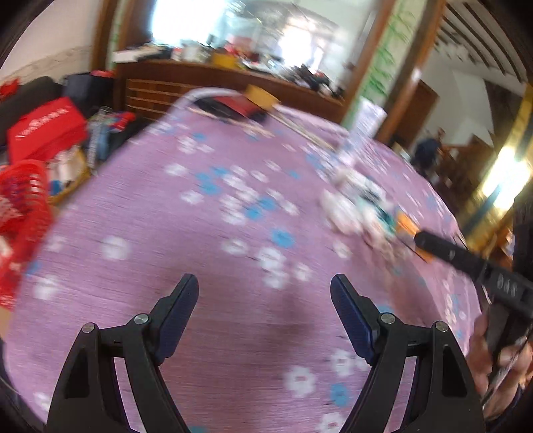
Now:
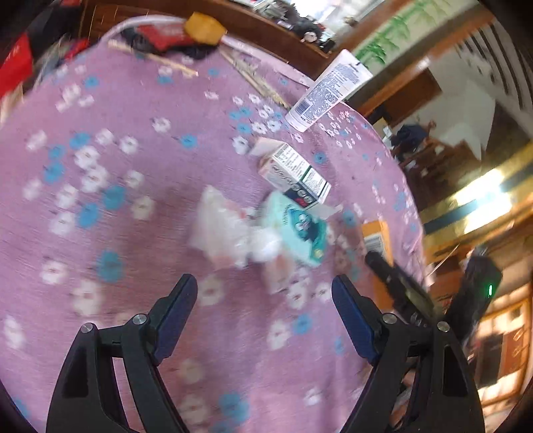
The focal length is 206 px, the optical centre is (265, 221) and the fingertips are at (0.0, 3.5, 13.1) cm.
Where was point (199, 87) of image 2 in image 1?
[278, 143]
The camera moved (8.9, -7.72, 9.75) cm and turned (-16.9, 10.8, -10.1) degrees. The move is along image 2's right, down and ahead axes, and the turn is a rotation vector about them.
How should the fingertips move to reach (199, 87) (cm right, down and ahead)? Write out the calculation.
In image 1: (278, 143)
Lens distortion: too large to triangulate
Estimated depth ≈ 23.6 cm
Right of the camera ≈ -9.3 cm
Down from the camera ≈ -19.1 cm
From the fingertips = (right, down, depth) - fingertips = (-9.3, -19.1, 23.6) - (0.0, 3.5, 13.1) = (-9.3, -22.6, 10.5) cm
Between the fingers? no
